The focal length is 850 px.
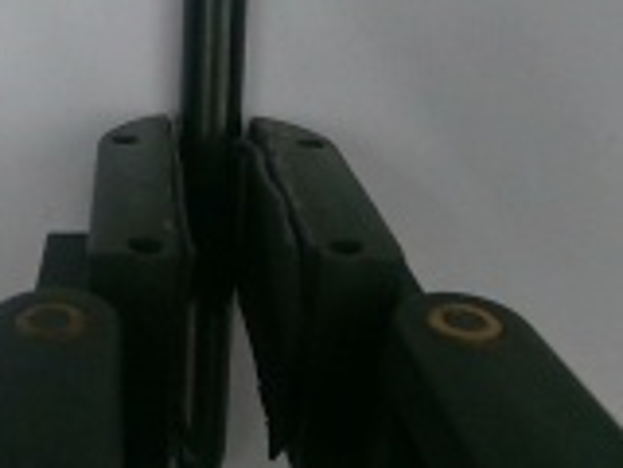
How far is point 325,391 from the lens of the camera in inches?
3.05

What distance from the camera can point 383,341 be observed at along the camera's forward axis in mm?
77

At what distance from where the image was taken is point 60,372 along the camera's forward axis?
6.0cm

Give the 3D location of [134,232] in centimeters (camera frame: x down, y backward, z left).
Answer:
(0.0, -7.4, 1.6)

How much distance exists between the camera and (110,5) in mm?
98

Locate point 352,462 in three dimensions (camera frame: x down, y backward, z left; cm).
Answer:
(2.1, -8.1, -0.3)

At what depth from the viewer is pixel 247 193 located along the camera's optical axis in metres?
0.09

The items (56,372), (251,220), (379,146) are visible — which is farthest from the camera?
(379,146)

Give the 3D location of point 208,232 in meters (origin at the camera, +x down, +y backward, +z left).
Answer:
(0.000, -0.094, 0.011)

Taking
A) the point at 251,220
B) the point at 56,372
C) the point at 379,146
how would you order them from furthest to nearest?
the point at 379,146
the point at 251,220
the point at 56,372

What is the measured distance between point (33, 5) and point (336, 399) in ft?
0.19

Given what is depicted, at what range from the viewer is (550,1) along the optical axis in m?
0.11

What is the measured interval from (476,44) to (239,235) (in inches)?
1.57

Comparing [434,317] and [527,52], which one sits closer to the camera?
[434,317]

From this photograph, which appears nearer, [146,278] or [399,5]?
[146,278]

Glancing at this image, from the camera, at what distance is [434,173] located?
11.3cm

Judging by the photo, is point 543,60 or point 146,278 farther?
point 543,60

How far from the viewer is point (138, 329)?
2.83 inches

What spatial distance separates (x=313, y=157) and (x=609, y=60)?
4.6 centimetres

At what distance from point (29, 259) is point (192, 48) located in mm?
34

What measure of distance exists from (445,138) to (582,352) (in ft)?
0.12

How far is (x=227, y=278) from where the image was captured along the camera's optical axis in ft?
0.31
